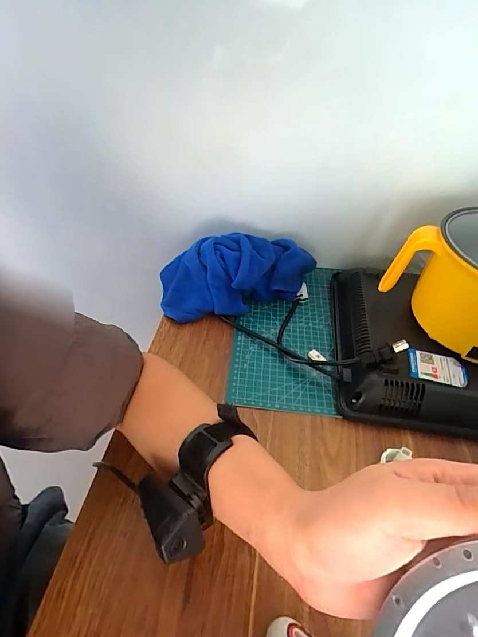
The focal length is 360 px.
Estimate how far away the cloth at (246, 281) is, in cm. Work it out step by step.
Edge pixels: (161, 284), (316, 264)
Actual span ~ 23.7 cm
Apparent span = sqrt((316 - 161)**2 + (284 - 264)**2) = 156 px
Depth = focal length * actual span / apparent span = 360 * 23.7 / 156 = 54.7 cm
